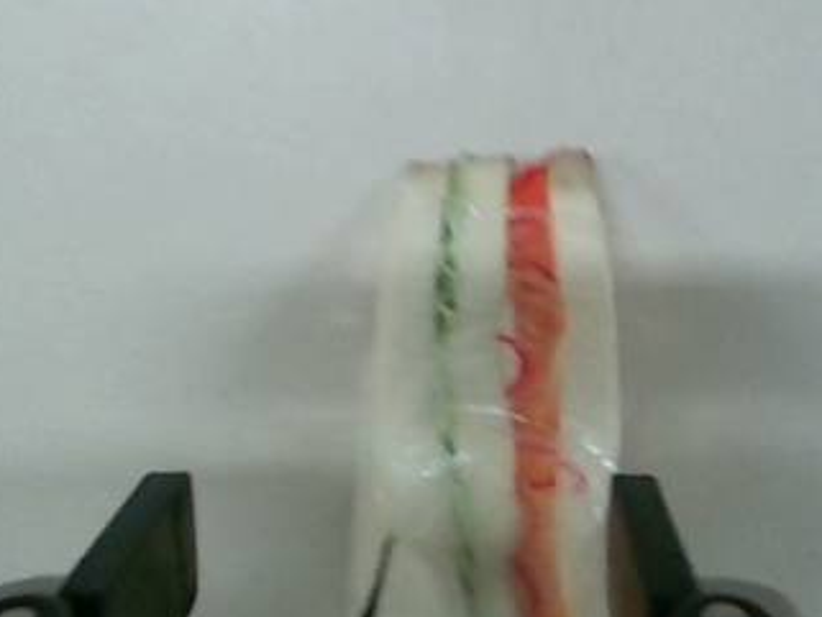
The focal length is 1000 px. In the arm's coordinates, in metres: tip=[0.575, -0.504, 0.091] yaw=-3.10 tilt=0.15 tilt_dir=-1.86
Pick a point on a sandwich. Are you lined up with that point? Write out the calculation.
Sandwich: at (487, 462)
Where the gripper would land: (412, 433)
Gap right in the picture ≈ 0.016 m
Gap up in the picture ≈ -0.006 m
Picture right, in the arm's axes = (cos(yaw), sin(yaw)) = (cos(-3.10), sin(-3.10)) = (-0.999, -0.042)
Picture up, in the arm's axes = (-sin(yaw), cos(yaw)) = (0.042, -0.999)
Move = gap right · picture right + gap up · picture up = 0.016 · (-0.999, -0.042) + (-0.006) · (0.042, -0.999) = (-0.016, 0.005) m
New position = tip + move = (0.575, -0.504) + (-0.016, 0.005) = (0.559, -0.499) m
Length of the move = √((-0.016)² + 0.005²) = 0.017 m
Lined up (within 0.02 m)? 0.017 < 0.02, so yes
